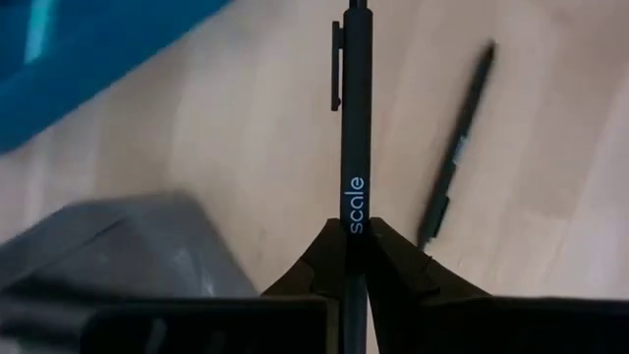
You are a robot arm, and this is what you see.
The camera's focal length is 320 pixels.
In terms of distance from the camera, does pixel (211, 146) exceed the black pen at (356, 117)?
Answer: Yes.
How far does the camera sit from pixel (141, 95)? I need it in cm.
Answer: 21.3 cm.
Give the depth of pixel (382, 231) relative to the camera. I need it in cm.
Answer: 9.3 cm.
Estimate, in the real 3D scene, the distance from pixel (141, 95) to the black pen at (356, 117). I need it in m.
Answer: 0.179 m.
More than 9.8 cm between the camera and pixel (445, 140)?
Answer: Yes.
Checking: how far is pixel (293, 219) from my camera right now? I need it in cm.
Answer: 22.4 cm.
